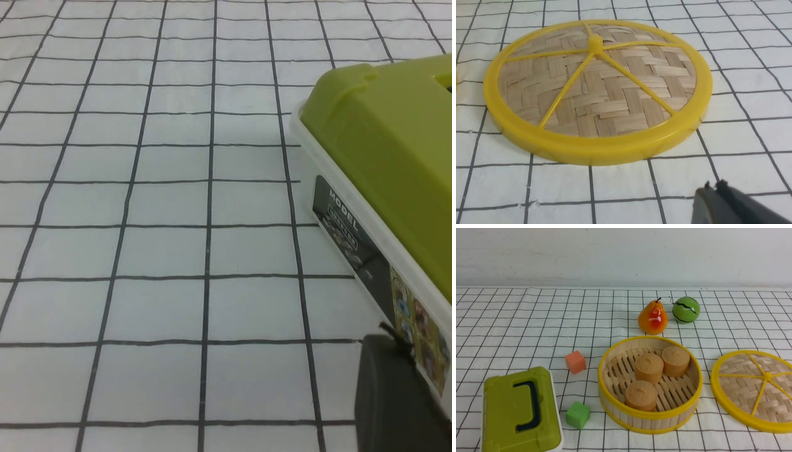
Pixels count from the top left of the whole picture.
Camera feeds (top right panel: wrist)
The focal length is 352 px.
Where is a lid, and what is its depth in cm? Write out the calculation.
Position in the image: (598, 92)
Edges: (483, 92), (711, 92)
Apparent span = 711 − 483 = 228 px
True span ≈ 21.1 cm
Distance from the camera = focal length × true span ÷ apparent span = 352 × 21.1 ÷ 228 = 32.6 cm
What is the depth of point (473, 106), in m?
0.35
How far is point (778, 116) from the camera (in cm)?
31.8
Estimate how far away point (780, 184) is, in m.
0.27
